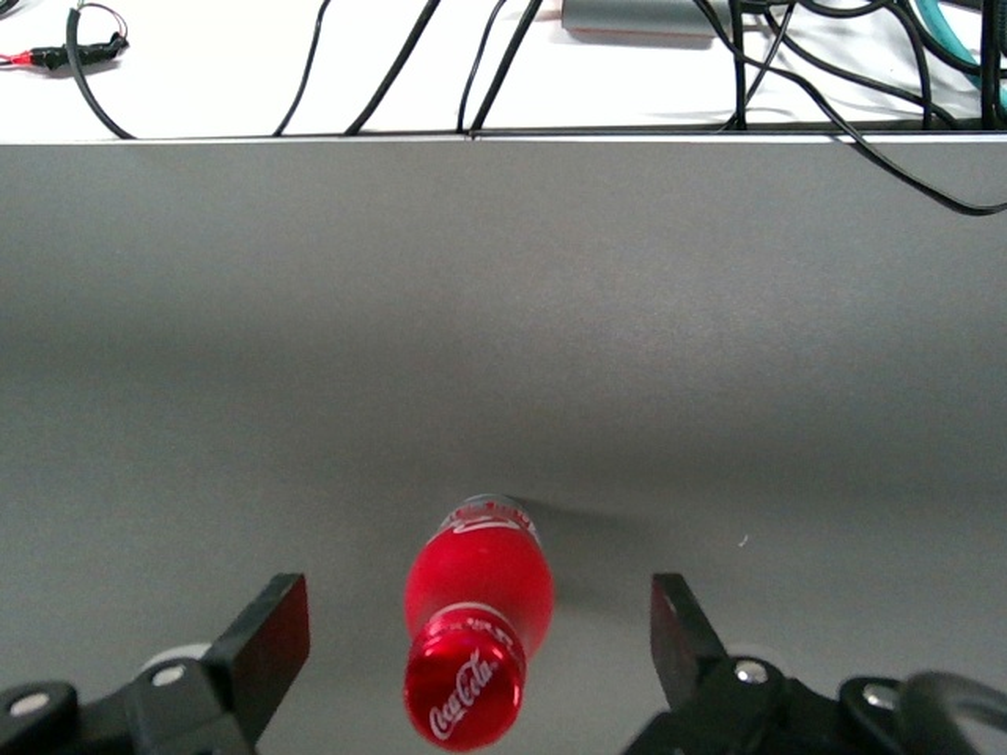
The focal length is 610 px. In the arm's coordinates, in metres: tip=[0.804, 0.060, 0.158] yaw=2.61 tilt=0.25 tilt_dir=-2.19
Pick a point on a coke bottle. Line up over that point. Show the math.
Coke bottle: at (480, 581)
Spot straight below the gripper: (478, 559)
Gap right in the picture ≈ 0.001 m
Gap up in the picture ≈ -0.005 m
Picture right, in the arm's axes = (cos(yaw), sin(yaw)) = (cos(2.61), sin(2.61)) = (-0.862, 0.507)
Picture up, in the arm's axes = (-sin(yaw), cos(yaw)) = (-0.507, -0.862)
Move = gap right × picture right + gap up × picture up = 0.001 × (-0.862, 0.507) + (-0.005) × (-0.507, -0.862) = (0.002, 0.005) m
Target = tip + move = (0.804, 0.060) + (0.002, 0.005) = (0.806, 0.065) m
Distance to move = √(0.002² + 0.005²) = 0.005 m
Lined up before moving (within 0.02 m)? 0.005 < 0.02, so yes
